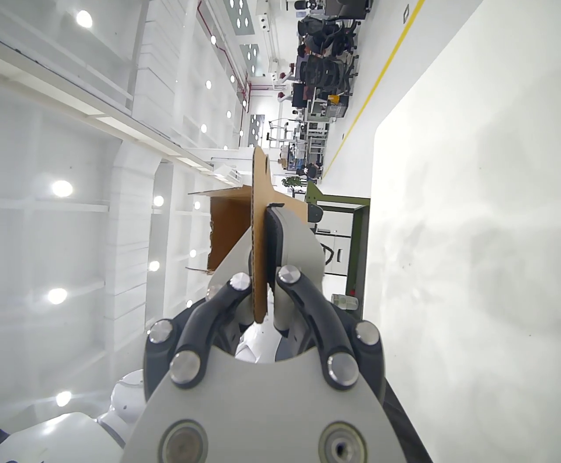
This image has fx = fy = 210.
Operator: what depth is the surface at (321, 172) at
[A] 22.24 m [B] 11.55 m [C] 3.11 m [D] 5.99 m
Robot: D
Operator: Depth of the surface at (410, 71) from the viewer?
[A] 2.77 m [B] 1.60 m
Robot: B
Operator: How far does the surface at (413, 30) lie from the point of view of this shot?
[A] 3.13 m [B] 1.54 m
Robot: B
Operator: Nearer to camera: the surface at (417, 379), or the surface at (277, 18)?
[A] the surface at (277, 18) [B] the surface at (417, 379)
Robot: B
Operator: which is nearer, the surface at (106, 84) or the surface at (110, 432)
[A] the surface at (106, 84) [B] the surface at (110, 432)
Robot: B
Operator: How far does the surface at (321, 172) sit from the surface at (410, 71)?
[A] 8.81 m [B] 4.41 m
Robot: B
